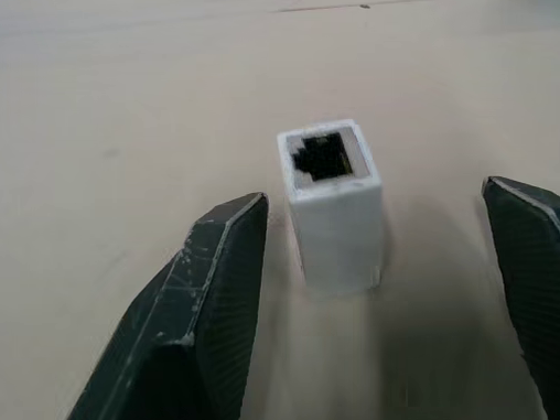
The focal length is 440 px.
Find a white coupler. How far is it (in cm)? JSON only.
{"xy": [334, 202], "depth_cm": 8.4}
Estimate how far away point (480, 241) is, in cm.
10.7
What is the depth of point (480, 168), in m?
0.124
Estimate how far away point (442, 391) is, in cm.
8.5
